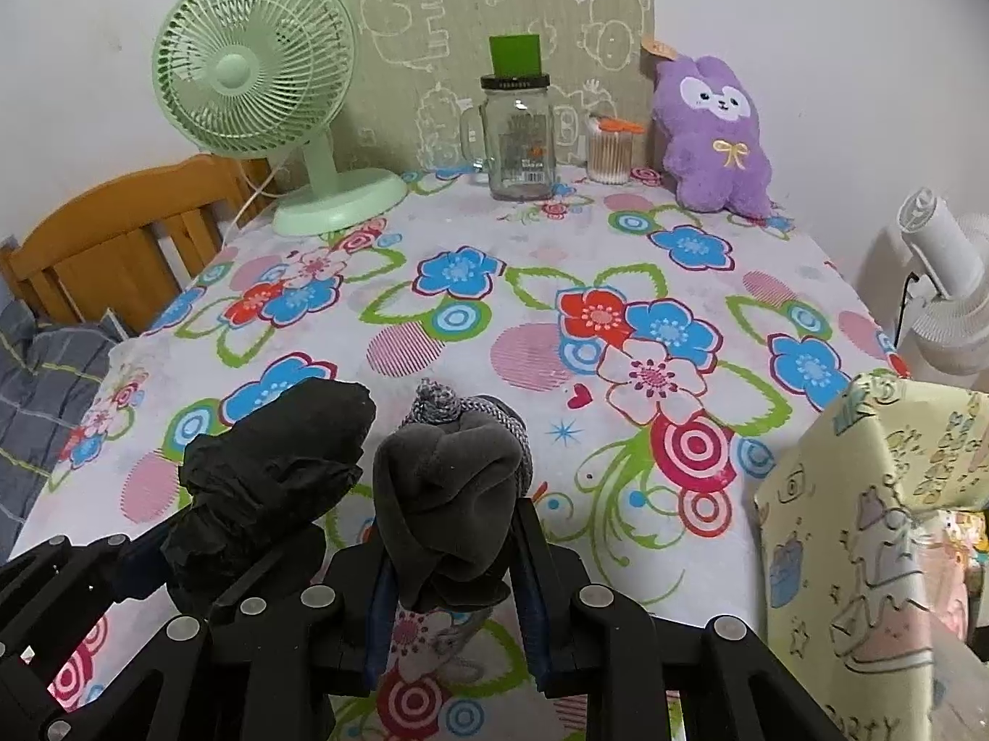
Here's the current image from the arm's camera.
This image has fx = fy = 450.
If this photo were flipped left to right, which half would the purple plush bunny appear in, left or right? left
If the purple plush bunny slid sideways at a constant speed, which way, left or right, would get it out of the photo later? left
